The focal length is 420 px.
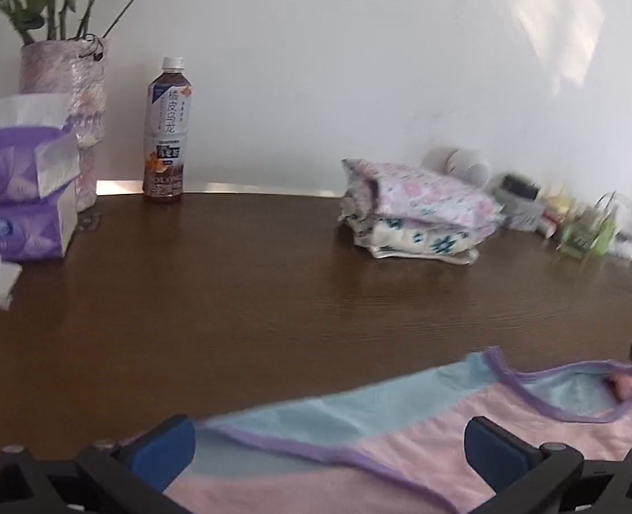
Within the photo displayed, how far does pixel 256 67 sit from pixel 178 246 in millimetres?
316

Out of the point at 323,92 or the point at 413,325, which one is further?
the point at 323,92

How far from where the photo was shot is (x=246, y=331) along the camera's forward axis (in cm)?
35.4

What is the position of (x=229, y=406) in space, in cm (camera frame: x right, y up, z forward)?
(-6.1, -10.2, 27.5)

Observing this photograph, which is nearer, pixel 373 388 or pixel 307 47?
pixel 373 388

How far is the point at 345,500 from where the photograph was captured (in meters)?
0.22

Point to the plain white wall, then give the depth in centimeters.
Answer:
(416,35), 64.2 centimeters

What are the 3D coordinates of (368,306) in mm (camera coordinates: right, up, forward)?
(54, -50, 426)

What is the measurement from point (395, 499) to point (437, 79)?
2.254 feet

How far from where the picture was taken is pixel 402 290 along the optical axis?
0.47 meters

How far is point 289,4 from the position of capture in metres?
0.56

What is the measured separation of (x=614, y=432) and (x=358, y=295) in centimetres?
29.8

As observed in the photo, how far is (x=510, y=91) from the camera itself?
740 millimetres

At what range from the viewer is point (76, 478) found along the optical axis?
0.234ft

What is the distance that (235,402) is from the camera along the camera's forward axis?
0.914 feet

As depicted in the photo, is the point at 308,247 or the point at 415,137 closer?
the point at 308,247

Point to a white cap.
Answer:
(173, 63)

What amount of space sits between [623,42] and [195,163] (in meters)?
1.03

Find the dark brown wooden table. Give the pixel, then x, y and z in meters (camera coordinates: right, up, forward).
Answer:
(247,296), at (-0.066, -0.038, 0.403)

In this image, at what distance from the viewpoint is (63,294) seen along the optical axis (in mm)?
356
